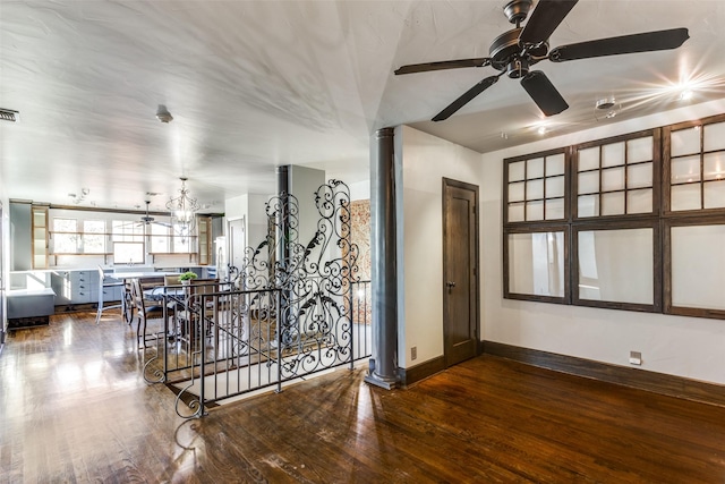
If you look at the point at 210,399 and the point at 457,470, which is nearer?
the point at 457,470

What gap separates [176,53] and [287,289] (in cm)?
257

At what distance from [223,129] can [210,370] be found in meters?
2.85

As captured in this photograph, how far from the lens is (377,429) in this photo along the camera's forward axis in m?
2.68

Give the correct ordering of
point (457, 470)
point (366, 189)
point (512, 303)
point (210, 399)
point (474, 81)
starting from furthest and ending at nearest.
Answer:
point (366, 189) > point (512, 303) > point (210, 399) > point (474, 81) > point (457, 470)

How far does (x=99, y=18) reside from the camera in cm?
181

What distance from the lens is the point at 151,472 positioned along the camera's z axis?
2164 millimetres

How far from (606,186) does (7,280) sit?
1039cm

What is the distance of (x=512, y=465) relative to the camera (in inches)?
87.3

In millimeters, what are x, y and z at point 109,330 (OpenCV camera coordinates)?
(-4542, 1585, 6137)

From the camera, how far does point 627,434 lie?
102 inches

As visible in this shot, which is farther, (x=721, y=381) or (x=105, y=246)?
(x=105, y=246)

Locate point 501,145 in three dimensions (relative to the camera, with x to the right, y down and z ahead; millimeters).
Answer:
(1767, -1226, 4355)

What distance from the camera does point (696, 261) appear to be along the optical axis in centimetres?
316

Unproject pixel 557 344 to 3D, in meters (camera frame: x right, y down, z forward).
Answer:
(2.27, 1.19, 3.98)

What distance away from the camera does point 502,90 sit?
2756 millimetres

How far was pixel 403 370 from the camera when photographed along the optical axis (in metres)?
3.53

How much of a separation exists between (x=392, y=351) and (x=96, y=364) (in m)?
3.71

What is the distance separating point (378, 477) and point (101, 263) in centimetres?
995

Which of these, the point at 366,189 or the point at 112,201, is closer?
the point at 366,189

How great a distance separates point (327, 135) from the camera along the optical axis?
3863mm

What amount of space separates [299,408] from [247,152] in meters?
3.17

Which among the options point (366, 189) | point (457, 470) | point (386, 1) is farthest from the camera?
point (366, 189)
